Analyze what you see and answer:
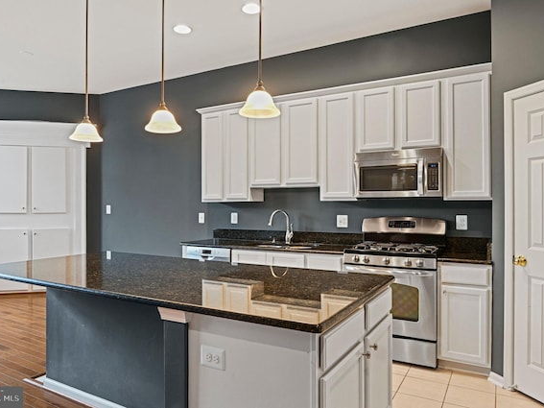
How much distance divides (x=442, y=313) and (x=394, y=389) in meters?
0.71

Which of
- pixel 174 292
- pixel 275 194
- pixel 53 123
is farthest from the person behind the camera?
pixel 53 123

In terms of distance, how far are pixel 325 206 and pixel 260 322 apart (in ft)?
9.37

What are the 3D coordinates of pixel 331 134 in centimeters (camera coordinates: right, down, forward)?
(56, -65, 386)

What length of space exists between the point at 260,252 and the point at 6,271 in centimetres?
212

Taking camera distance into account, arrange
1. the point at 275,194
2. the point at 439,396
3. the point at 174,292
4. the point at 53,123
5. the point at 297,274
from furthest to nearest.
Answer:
the point at 53,123
the point at 275,194
the point at 439,396
the point at 297,274
the point at 174,292

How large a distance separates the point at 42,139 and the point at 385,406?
18.4 ft

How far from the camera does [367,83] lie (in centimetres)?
362

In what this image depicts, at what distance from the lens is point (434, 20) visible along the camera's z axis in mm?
3639

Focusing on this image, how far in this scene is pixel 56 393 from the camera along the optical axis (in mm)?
2636

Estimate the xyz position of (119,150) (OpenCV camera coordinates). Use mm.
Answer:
(-2179, -767, 5793)

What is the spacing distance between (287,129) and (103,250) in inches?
137

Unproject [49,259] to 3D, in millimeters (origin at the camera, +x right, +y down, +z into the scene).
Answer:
(-1551, 388, 2817)

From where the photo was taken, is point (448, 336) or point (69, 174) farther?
point (69, 174)

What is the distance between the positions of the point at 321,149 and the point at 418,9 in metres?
1.41

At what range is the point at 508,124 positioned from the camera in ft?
9.62

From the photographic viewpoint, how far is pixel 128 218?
5.69 metres

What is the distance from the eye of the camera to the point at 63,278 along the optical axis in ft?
6.88

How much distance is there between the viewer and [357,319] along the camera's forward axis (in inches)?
70.2

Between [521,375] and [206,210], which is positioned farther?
[206,210]

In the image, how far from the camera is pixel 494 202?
3.07 m

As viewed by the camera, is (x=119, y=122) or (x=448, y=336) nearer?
(x=448, y=336)

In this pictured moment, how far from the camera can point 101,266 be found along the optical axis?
8.31ft
